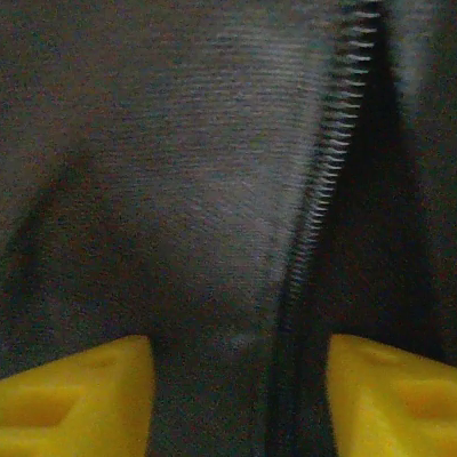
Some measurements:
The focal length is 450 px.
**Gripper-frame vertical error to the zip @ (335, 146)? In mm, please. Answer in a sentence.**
Shift 42 millimetres up.

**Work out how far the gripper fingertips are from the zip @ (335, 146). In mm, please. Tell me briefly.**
Approximately 47 millimetres.

